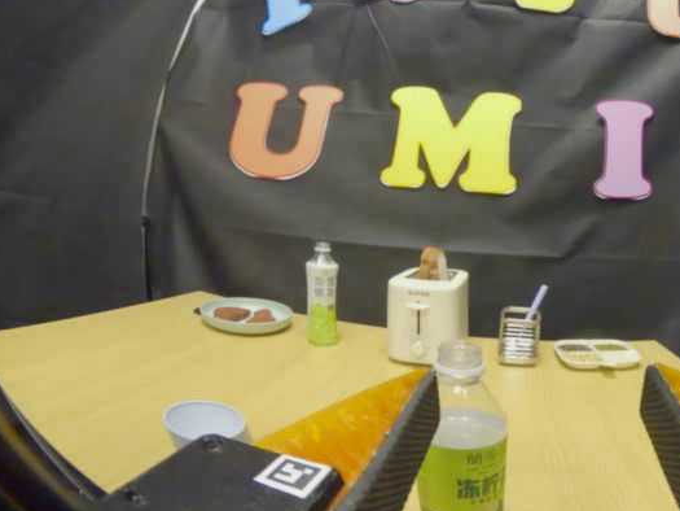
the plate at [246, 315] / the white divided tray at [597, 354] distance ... 28 inches
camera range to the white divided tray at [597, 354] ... 25 inches
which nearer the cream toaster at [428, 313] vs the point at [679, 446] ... the point at [679, 446]
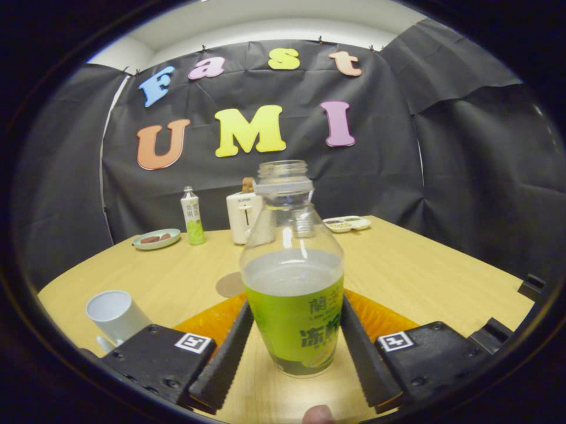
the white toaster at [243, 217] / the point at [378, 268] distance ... 15 inches
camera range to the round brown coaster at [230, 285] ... 12 inches
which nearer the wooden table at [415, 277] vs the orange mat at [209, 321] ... the orange mat
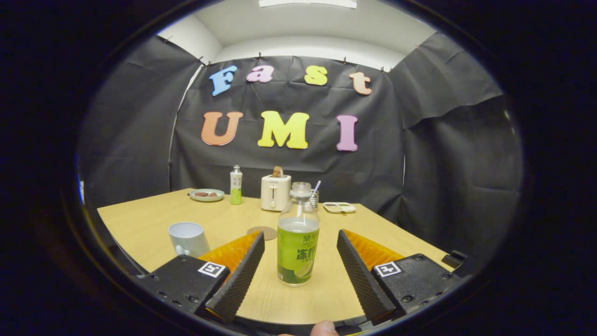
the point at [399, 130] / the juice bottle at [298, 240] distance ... 44 inches
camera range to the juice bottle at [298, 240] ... 7 inches
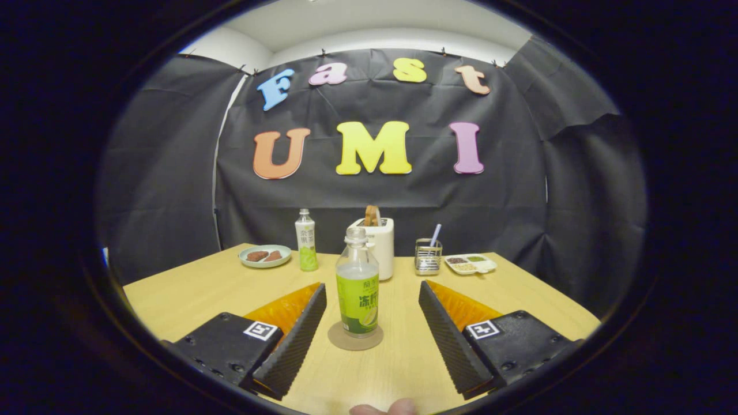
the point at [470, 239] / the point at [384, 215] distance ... 16 inches
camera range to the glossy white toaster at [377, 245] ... 18 inches
